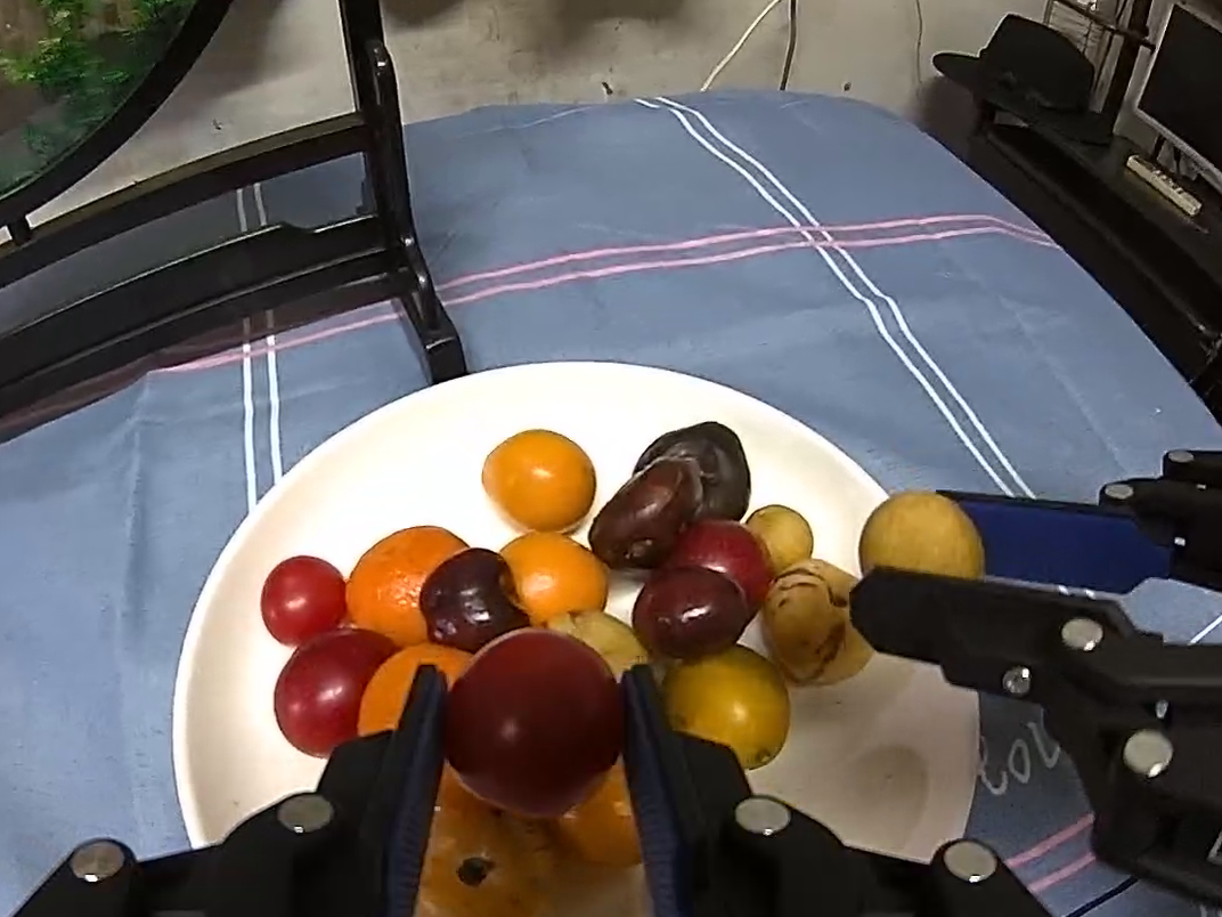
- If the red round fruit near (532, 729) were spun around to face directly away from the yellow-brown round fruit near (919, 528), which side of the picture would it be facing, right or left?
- Left
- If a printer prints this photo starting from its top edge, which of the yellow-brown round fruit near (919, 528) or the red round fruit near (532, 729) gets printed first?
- The yellow-brown round fruit
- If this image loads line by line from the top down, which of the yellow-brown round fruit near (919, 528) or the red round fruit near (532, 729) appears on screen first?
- The yellow-brown round fruit
